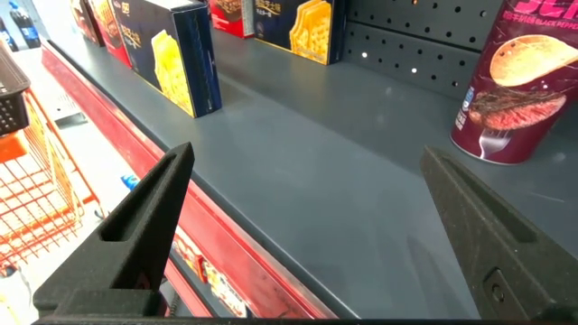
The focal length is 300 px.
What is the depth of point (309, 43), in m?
0.44
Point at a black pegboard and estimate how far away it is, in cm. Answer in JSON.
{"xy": [407, 50], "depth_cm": 38.3}
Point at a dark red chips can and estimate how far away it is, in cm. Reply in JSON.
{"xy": [510, 86], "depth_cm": 24.5}
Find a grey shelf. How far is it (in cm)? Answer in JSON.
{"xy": [298, 99], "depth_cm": 35.9}
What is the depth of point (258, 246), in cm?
19.9
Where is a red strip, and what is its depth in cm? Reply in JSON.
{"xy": [226, 229], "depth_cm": 21.5}
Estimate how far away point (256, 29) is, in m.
0.50
